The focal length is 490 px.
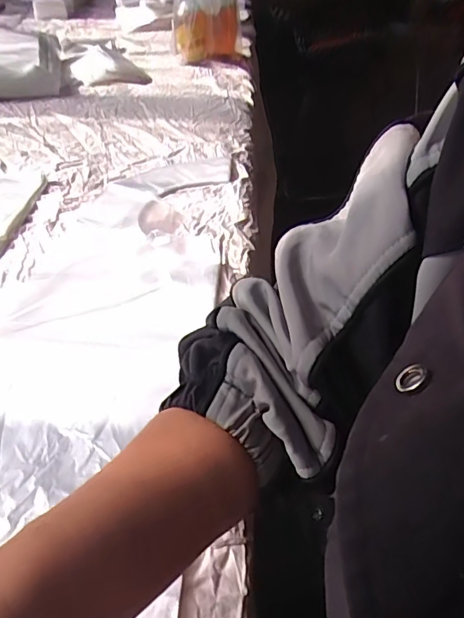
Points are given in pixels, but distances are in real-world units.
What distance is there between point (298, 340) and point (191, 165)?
56.1cm

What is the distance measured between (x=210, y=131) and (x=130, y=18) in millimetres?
768

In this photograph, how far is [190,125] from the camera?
0.85 m

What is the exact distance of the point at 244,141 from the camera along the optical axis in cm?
81.9

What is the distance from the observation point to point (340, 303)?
0.822ft

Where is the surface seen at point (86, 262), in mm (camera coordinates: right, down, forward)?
(-160, -51, 555)

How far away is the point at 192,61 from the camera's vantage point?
3.580ft

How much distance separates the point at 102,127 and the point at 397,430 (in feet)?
2.67

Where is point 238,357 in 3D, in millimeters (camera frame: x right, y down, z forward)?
(3, 26, 257)

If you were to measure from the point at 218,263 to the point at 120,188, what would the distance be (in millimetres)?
220

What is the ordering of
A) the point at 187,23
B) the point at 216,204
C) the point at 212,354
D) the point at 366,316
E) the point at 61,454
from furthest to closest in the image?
the point at 187,23 → the point at 216,204 → the point at 61,454 → the point at 212,354 → the point at 366,316

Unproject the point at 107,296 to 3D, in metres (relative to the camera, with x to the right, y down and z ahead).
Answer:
(-0.128, -0.012, 0.515)

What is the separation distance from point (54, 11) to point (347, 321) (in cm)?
167.6

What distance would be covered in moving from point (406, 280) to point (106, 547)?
0.17 metres

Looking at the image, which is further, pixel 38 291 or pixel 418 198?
pixel 38 291

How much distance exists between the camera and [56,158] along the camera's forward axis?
769mm

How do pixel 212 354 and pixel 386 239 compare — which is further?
pixel 212 354

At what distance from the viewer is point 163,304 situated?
0.53 meters

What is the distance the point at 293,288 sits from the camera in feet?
0.87

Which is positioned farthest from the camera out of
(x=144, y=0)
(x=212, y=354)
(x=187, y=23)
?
(x=144, y=0)

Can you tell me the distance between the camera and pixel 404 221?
0.23m

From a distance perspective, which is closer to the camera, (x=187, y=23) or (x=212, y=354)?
(x=212, y=354)

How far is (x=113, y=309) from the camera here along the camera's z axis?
0.50 m
